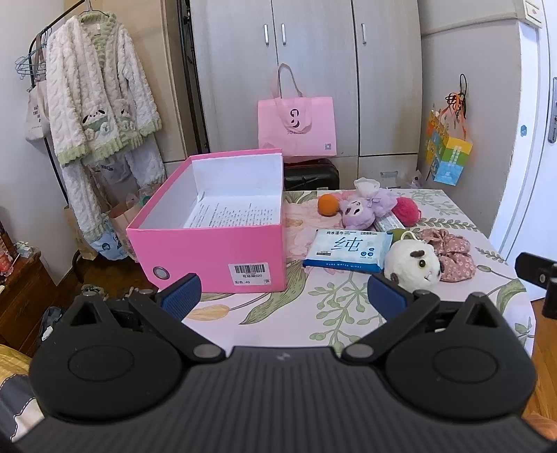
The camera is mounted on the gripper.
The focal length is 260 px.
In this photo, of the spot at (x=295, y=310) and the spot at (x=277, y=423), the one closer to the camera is the spot at (x=277, y=423).
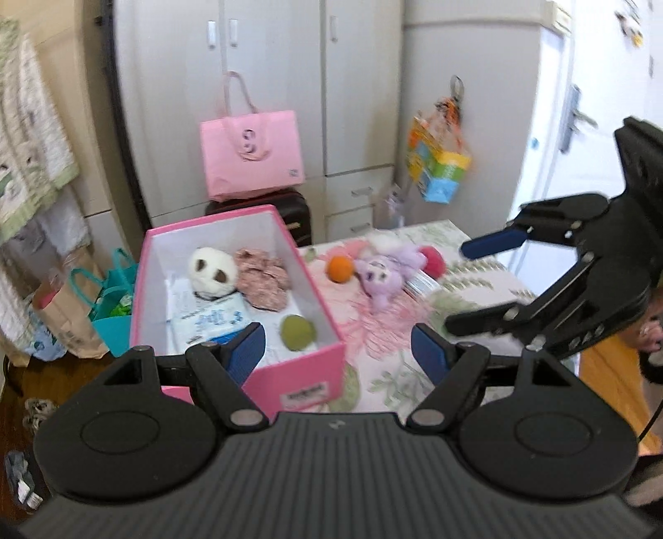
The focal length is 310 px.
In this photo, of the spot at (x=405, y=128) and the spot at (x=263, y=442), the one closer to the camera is the spot at (x=263, y=442).
